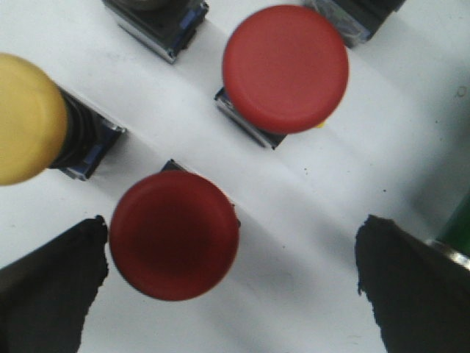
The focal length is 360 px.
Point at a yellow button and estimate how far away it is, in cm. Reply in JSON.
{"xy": [33, 110], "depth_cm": 10.2}
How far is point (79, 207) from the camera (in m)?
0.176
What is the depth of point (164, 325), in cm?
17.9
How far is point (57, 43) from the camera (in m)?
0.174
